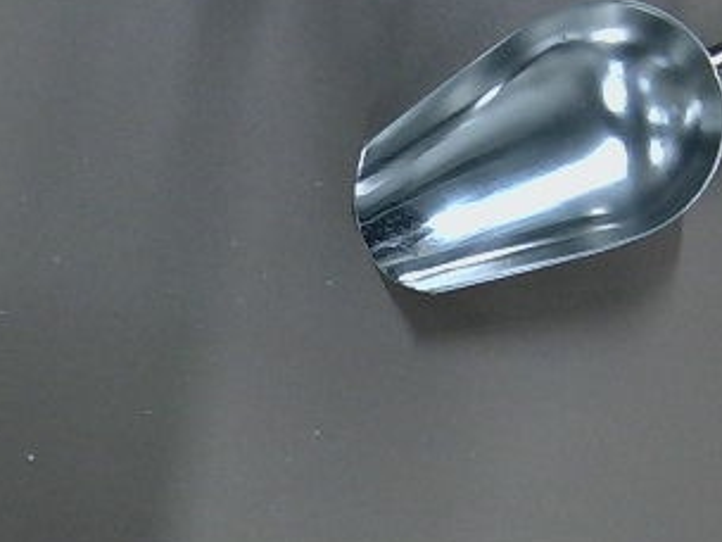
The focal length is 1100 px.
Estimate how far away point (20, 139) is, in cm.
46.7
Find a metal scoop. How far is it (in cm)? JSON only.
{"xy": [575, 136], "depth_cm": 44.1}
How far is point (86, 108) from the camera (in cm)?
46.8
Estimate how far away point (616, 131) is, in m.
0.441
